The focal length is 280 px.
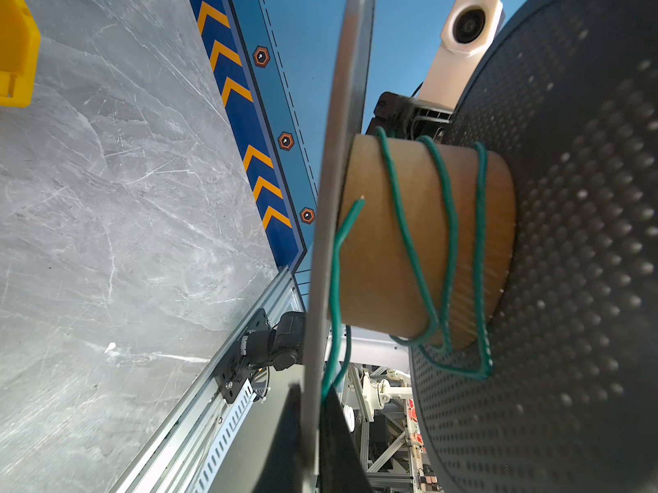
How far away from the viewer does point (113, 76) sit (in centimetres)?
37.6

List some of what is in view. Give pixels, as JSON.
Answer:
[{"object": "brown cardboard core", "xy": [376, 273]}, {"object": "green wire", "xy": [409, 238]}]

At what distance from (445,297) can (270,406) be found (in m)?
0.624

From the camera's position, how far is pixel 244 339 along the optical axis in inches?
21.23

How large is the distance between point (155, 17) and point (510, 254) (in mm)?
673

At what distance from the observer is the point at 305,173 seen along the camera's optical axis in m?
0.751

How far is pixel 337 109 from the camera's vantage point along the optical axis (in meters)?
0.059

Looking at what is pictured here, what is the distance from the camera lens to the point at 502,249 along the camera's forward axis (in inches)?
3.68

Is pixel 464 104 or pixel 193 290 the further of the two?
pixel 193 290

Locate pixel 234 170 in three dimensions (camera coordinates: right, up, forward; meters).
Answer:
(-0.229, 0.170, 0.644)

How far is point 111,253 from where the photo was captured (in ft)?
1.079

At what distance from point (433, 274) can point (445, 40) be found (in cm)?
20.6

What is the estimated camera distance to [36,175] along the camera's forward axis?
26.7 centimetres

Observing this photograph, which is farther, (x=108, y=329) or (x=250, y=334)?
(x=250, y=334)

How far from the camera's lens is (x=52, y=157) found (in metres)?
0.284

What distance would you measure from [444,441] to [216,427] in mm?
452

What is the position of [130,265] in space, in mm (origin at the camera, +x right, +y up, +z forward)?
(-264, -23, 352)

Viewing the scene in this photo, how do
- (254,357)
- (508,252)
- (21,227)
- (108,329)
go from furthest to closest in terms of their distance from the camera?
(254,357), (108,329), (21,227), (508,252)
